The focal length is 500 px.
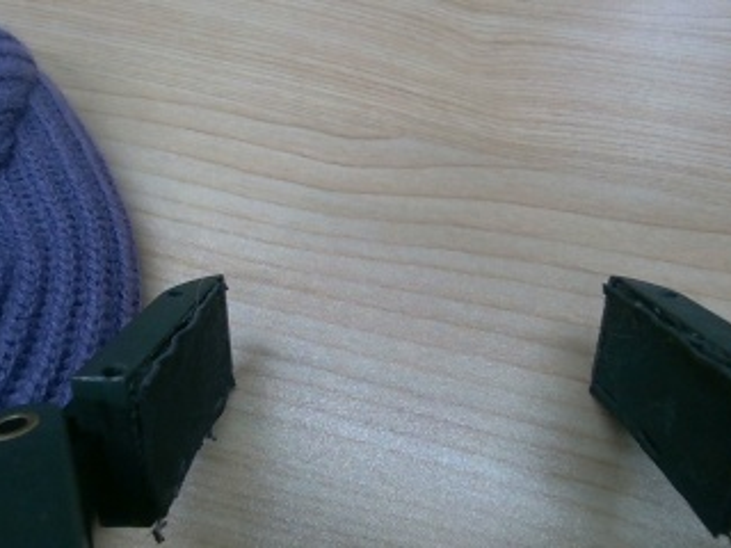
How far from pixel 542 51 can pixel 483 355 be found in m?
0.102

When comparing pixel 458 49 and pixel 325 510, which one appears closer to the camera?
pixel 325 510

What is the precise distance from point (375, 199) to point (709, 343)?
0.079 meters

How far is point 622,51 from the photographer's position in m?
0.153

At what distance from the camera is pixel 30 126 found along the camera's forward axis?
113 millimetres

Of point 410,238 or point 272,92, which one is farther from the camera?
point 272,92

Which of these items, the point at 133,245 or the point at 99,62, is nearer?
the point at 133,245

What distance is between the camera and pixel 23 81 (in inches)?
4.54

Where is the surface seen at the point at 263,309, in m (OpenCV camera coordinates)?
(-0.023, 0.008, 0.115)

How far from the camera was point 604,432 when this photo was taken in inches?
4.14

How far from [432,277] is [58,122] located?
0.096m

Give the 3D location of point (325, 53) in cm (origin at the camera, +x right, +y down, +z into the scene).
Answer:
(-1.2, -6.8, 15.3)

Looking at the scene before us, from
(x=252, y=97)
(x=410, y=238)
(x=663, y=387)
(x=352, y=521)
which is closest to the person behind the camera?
(x=663, y=387)

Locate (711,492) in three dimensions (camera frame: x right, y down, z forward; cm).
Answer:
(4.7, 2.9, 6.6)

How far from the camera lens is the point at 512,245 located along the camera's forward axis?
12.1 cm

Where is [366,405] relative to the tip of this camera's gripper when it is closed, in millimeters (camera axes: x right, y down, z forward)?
(-9, 22, -5)

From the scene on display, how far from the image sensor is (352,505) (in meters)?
0.098

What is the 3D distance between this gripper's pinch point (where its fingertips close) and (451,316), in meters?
0.011

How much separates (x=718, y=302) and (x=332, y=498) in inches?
3.90

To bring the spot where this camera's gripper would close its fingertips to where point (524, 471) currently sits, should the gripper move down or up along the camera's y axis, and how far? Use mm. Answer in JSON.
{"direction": "down", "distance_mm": 34}

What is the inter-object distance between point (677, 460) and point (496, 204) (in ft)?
0.235

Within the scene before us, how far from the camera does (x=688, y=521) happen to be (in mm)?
98

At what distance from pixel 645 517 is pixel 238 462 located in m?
0.083

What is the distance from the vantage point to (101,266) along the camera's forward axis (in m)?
0.098

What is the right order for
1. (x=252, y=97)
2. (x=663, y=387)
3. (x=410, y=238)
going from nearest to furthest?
(x=663, y=387) → (x=410, y=238) → (x=252, y=97)

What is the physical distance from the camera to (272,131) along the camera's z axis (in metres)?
0.140

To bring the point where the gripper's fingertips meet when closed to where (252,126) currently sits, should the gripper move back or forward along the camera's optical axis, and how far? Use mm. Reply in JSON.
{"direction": "forward", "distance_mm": 29}
